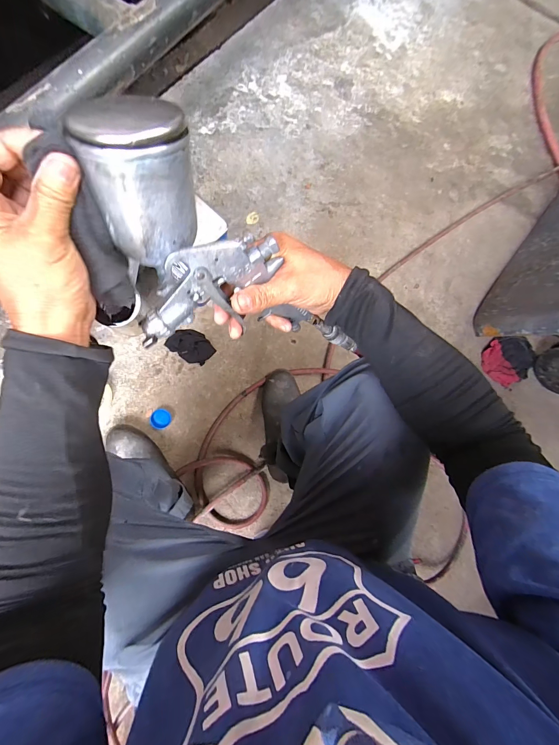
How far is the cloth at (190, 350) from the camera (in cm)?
78.1
